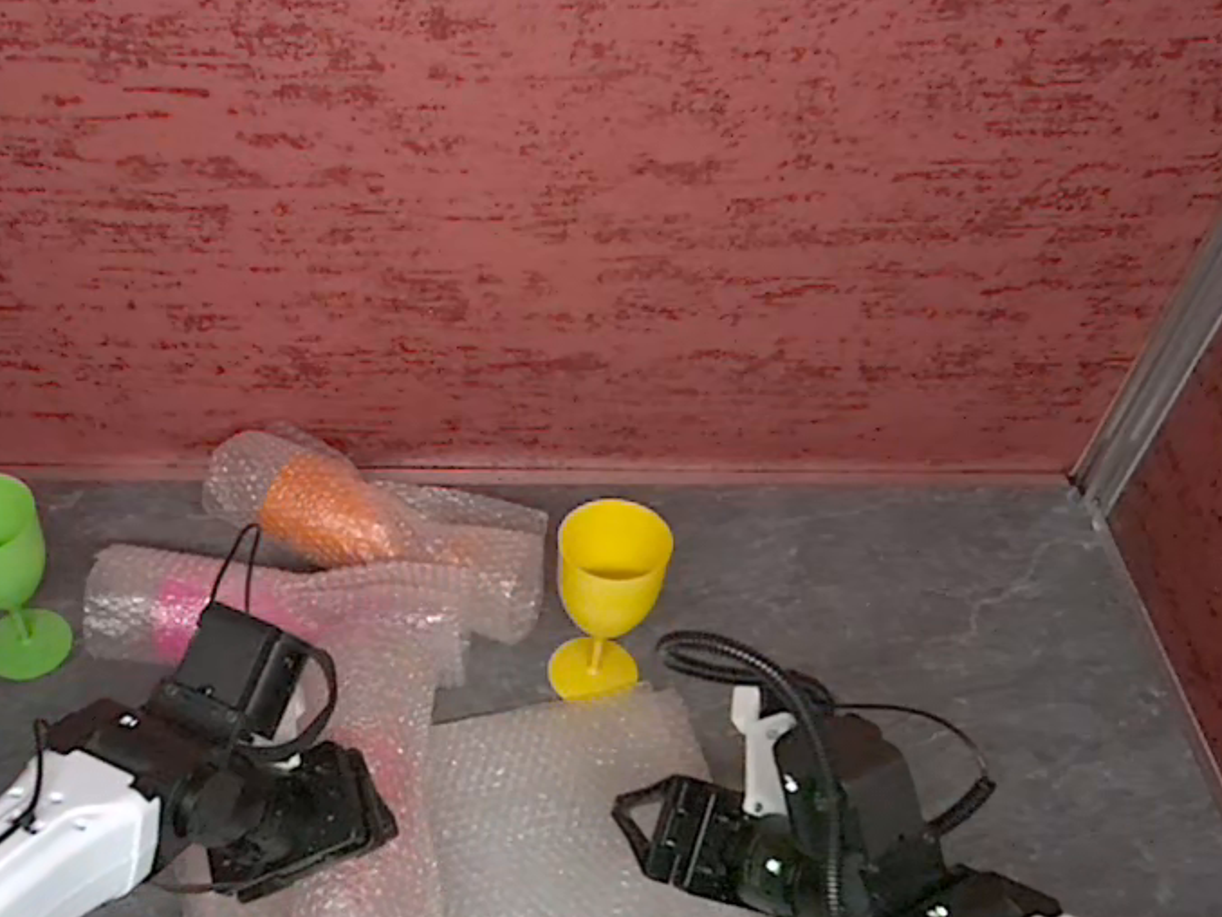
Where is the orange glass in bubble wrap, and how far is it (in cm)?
(293, 491), 111.0 cm
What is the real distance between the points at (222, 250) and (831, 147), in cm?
48.2
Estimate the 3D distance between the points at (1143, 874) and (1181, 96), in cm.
58.3
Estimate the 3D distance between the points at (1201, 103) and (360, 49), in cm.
62.8
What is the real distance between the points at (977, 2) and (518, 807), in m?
0.658
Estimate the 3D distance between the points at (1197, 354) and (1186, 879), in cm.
45.4
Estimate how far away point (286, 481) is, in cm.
111.2
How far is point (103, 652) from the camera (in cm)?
105.7
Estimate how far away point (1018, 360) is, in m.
1.160
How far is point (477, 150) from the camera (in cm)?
99.0
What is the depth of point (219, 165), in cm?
100.2
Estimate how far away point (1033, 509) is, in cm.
121.7
